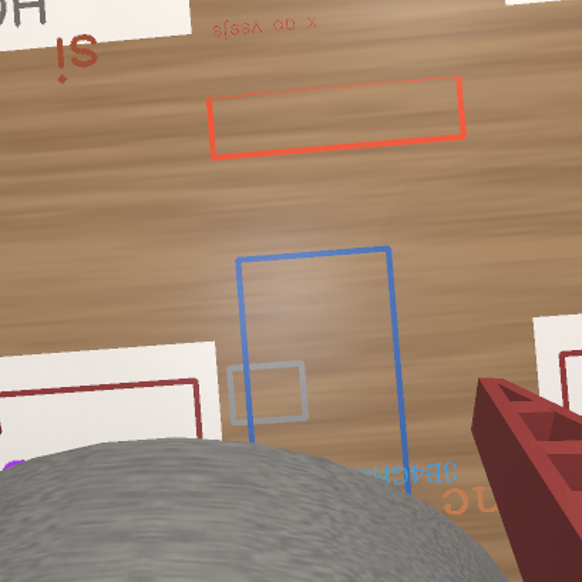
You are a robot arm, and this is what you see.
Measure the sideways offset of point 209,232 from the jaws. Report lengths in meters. left by 0.012
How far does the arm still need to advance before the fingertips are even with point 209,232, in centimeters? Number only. 6.3
